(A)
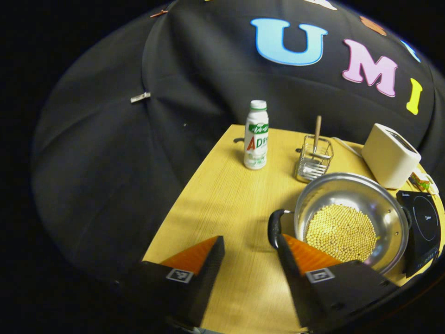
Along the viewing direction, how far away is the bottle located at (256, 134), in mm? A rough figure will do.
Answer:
326 mm.
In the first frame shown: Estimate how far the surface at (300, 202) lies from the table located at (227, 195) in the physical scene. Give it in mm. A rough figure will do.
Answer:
163 mm.
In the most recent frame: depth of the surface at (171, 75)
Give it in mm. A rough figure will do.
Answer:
562 mm.
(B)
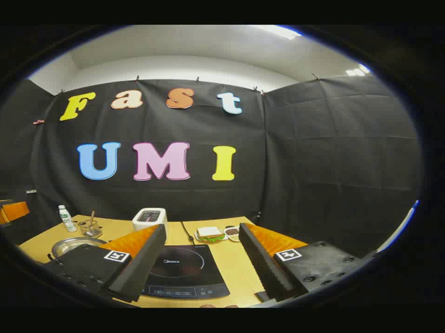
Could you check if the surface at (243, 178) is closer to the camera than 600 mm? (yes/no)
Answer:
No.
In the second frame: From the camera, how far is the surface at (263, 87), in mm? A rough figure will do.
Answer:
1087 mm.
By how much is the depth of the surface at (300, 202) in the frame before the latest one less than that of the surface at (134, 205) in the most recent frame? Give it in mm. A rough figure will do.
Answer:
519 mm.
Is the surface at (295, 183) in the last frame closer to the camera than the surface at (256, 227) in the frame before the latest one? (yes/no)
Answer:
No.
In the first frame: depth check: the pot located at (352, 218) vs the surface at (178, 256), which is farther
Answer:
The pot located at (352, 218).
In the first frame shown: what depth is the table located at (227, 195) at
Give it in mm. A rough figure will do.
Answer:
337 mm.
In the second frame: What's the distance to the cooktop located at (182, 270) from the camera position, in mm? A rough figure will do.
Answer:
269 mm.
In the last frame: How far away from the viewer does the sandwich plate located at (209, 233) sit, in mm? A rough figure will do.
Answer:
522 mm.
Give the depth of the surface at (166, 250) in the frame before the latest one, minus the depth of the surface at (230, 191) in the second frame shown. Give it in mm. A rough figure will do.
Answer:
-720 mm.
